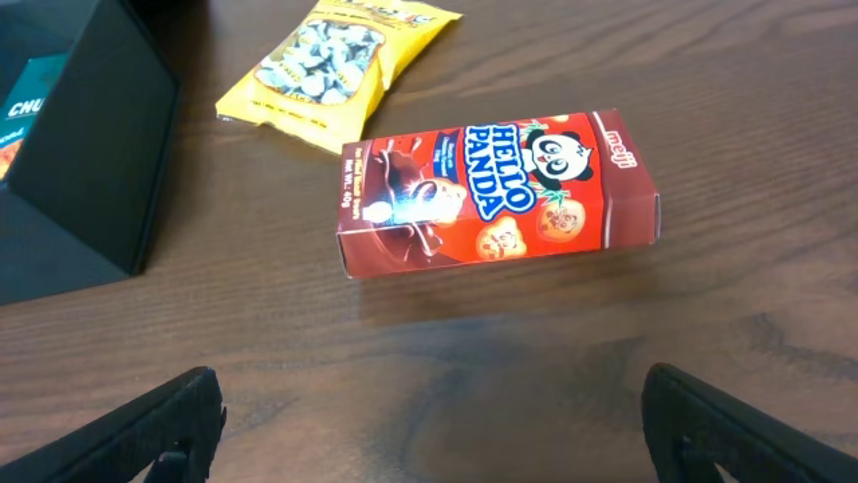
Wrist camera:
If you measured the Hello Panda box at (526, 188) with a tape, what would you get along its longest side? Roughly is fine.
14 cm.

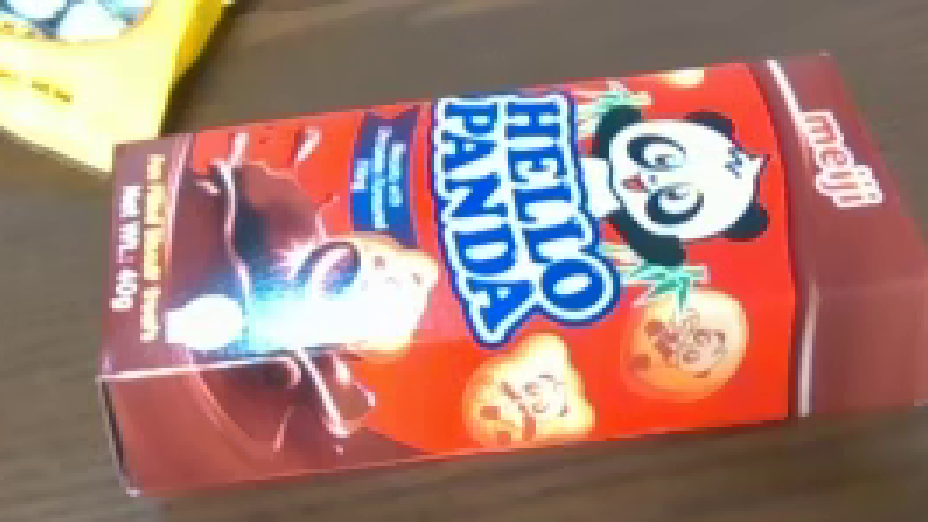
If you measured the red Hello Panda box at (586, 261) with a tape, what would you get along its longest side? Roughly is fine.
14 cm.

